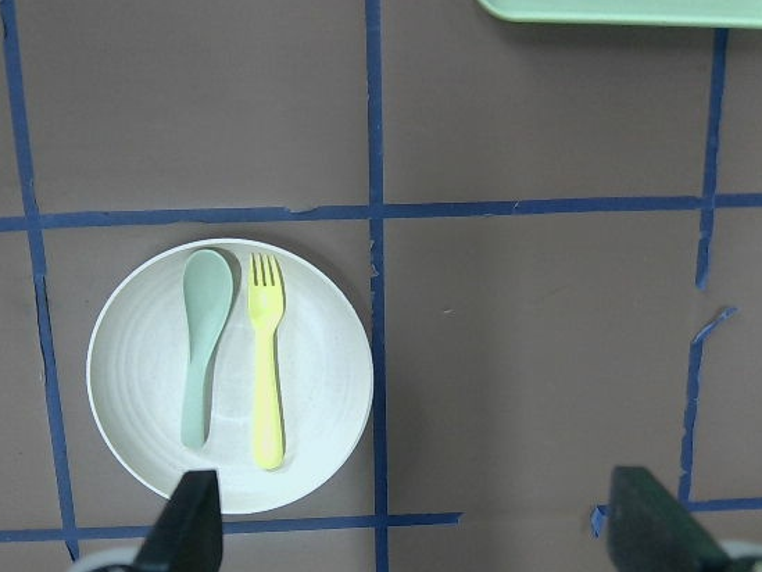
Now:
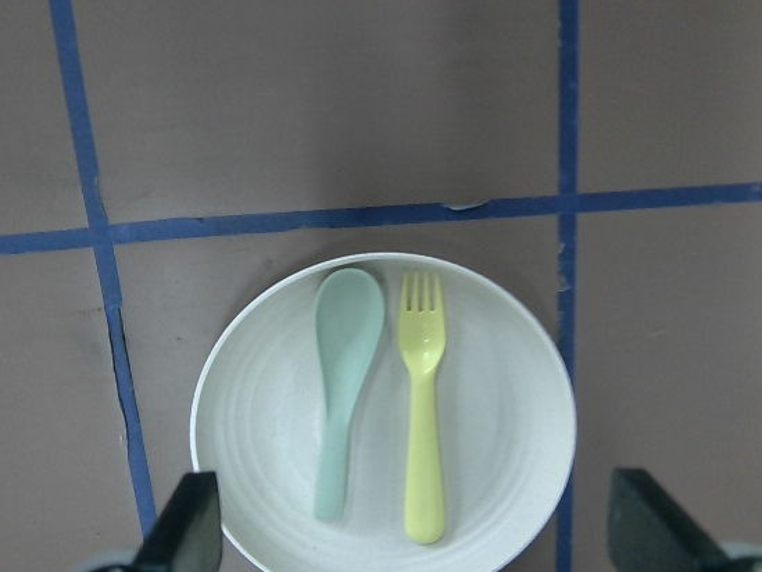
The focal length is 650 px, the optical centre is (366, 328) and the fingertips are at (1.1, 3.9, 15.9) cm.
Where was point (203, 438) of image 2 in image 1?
[98, 375]
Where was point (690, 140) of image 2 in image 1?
[466, 169]
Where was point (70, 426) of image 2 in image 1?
[3, 366]
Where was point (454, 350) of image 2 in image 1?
[292, 317]
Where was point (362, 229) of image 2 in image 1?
[225, 224]
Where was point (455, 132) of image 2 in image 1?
[293, 156]
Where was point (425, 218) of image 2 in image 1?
[272, 218]
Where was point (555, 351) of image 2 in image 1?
[360, 321]
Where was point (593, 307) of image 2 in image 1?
[397, 290]
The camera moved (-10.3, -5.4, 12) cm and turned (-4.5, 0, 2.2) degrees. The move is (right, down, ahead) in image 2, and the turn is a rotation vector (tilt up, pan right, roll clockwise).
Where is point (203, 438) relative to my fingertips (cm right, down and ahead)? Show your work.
Same point in image 1: (98, 375)
Lens distortion: small
With the camera's turn undone = (98, 375) rotated by (4.5, 0, -2.2) degrees = (100, 334)
Parallax in y = 334 − 438 = -104 px
Pixels from centre = 334 − 328 = 6 px
Depth = (focal length × move down − pixels from centre × move ahead) / parallax = (650 × (-5.4) − 6 × 12) / (-104) = (-3510 − 72) / (-104) = -3582 / (-104) = 34.4 cm
Right of the camera = (x − centre x) × depth / focal length = (203 − 366) × 34.4 / 650 = -8.6 cm
Down from the camera = (y − centre y) × depth / focal length = (438 − 328) × 34.4 / 650 = 5.8 cm
Offset = (right, down, depth) − fingertips = (-8.6, 5.8, 34.4) − (1.1, 3.9, 15.9) = (-9.7, 1.9, 18.5) cm
If I closed now, would that point be between the fingertips? no
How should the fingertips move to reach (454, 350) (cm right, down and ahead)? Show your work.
Same point in image 1: (292, 317)
Lens distortion: small
With the camera's turn undone = (292, 317) rotated by (4.5, 0, -2.2) degrees = (290, 269)
Parallax in x = 290 − 454 = -164 px
Pixels from centre = 290 − 366 = -76 px
Depth = (focal length × move right − pixels from centre × move ahead) / parallax = (650 × (-10.3) − (-76) × 12) / (-164) = (-6695 − (-912)) / (-164) = -5783 / (-164) = 35.3 cm
Right of the camera = (x − centre x) × depth / focal length = (454 − 366) × 35.3 / 650 = 4.8 cm
Down from the camera = (y − centre y) × depth / focal length = (350 − 328) × 35.3 / 650 = 1.2 cm
Offset = (right, down, depth) − fingertips = (4.8, 1.2, 35.3) − (1.1, 3.9, 15.9) = (3.7, -2.7, 19.4) cm
If I closed now, would that point be between the fingertips? no
